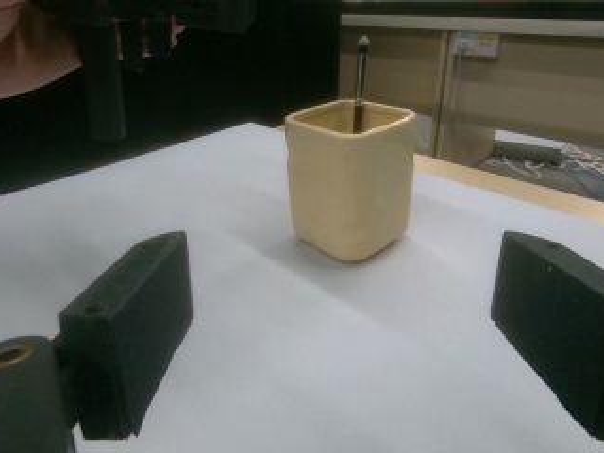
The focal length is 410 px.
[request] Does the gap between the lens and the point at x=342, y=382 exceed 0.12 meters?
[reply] yes
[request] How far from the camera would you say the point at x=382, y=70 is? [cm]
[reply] 177.1 centimeters.
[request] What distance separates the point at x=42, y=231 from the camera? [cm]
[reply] 40.8 centimeters from the camera.
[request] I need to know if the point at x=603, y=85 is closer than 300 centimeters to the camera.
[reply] yes
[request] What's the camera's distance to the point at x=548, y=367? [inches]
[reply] Roughly 3.2 inches.
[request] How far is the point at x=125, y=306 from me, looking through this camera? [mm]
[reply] About 66 millimeters.
